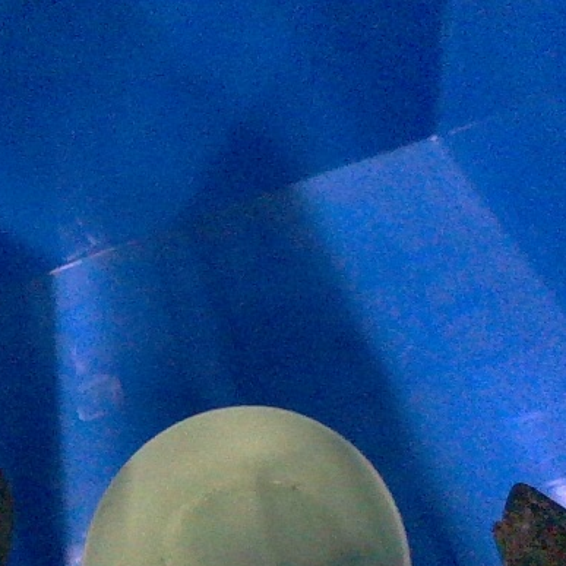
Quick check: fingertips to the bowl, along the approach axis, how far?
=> Estimated 0.101 metres.
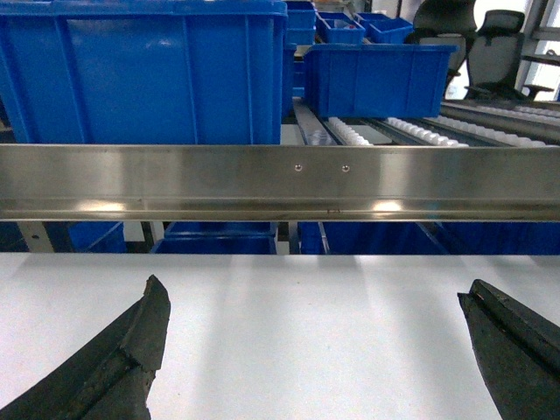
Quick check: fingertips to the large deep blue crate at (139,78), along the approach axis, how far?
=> Estimated 0.348 metres.
